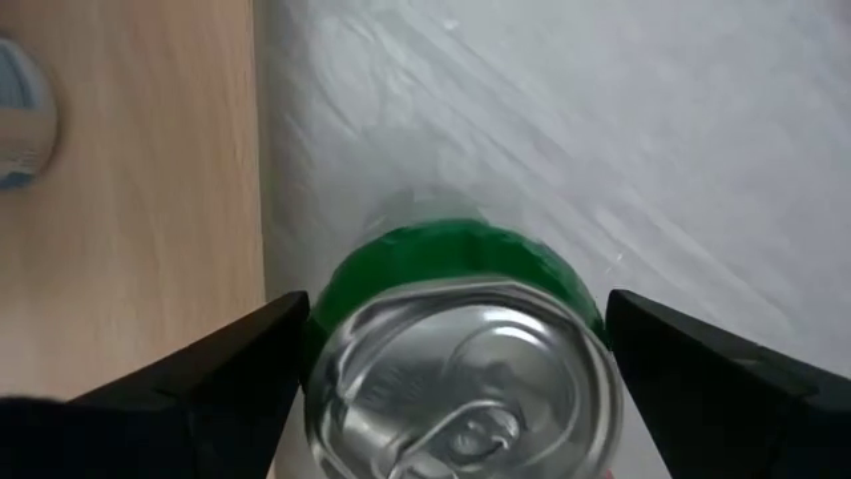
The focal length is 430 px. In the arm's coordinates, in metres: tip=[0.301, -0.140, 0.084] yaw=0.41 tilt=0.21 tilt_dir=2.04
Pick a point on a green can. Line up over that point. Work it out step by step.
Green can: pixel (458, 359)
Spot straight below the gripper: (466, 313)
Gap right in the picture: about -0.004 m
Gap up in the picture: about -0.001 m
Picture right, in the arm's axes = (cos(yaw), sin(yaw)) = (cos(0.41), sin(0.41)) = (0.917, 0.399)
Picture up, in the arm's axes = (-sin(yaw), cos(yaw)) = (-0.399, 0.917)
Move = gap right * picture right + gap up * picture up = -0.004 * (0.917, 0.399) + (-0.001) * (-0.399, 0.917) = (-0.003, -0.003) m
Target = tip + move = (0.301, -0.140) + (-0.003, -0.003) = (0.298, -0.143) m
Length of the move = sqrt((-0.003)^2 + (-0.003)^2) = 0.004 m
Lined up before moving (within 0.02 m)? 0.004 < 0.02, so yes
